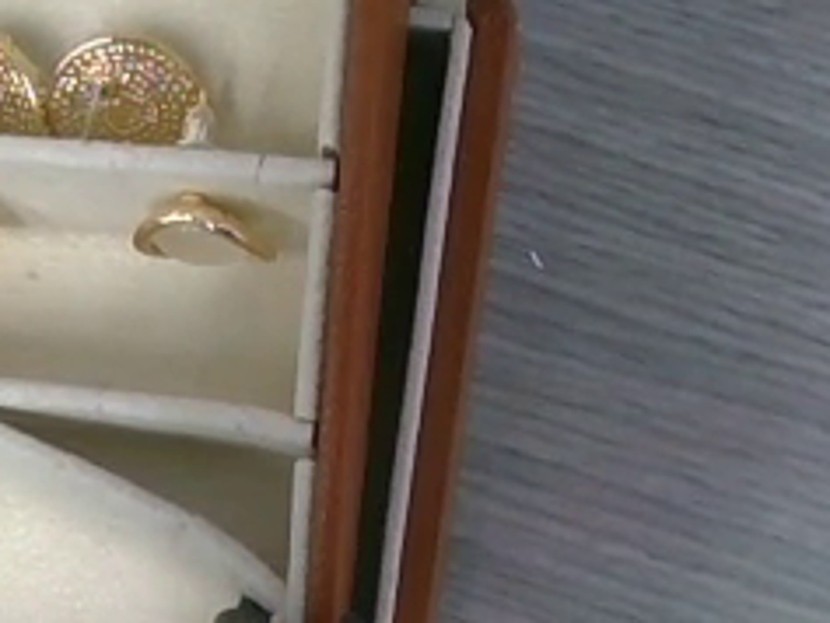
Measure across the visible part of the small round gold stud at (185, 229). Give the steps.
Physical span ~ 1.2 cm
Endpoints: (138, 229), (257, 229)
Span in the image = 257 - 138 = 119 px
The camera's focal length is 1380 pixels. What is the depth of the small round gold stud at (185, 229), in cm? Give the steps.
Distance from the camera = focal length * physical span / span in the image = 1380 * 1.2 / 119 = 13.9 cm
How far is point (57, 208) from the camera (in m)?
0.14
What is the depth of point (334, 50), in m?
0.13
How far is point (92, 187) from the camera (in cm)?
13.5
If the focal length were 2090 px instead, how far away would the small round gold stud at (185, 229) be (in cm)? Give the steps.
Distance from the camera = focal length * physical span / span in the image = 2090 * 1.2 / 119 = 21.1 cm
